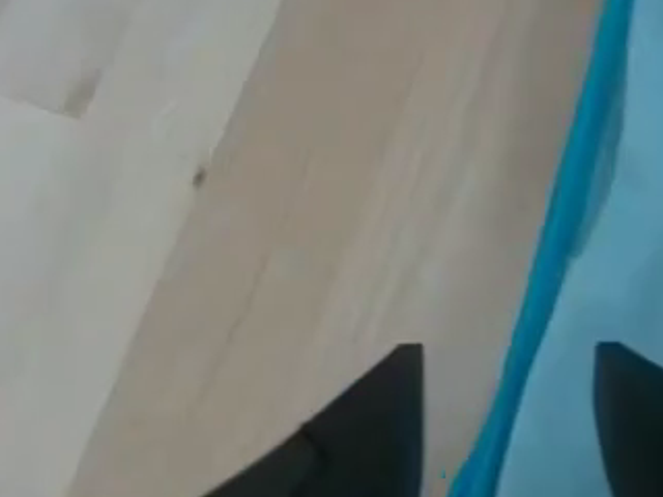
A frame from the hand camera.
<question>Which has more distance from the camera: point <69, 27> or point <162, 398>?</question>
<answer>Farther: point <69, 27></answer>
<question>Is point <27, 361> at less than 0.15 meters from the camera?</question>
<answer>No</answer>
<question>Camera distance of point <206, 303>?</question>
<answer>I'd estimate 0.182 meters.</answer>
<question>What is the direct line distance between point <13, 435> and point <365, 102>?</question>
<answer>Just about 0.129 meters.</answer>
<question>Distance, point <162, 398> to point <69, 27>?</question>
<answer>Estimated: 0.120 meters.</answer>
<question>please estimate depth for point <365, 102></question>
<answer>About 0.179 meters.</answer>
<question>i need the depth for point <616, 379></question>
<answer>Close to 0.087 meters.</answer>
<question>Roughly how far is point <27, 361> from point <616, 379> in the actual scene?</question>
<answer>approx 0.164 meters</answer>
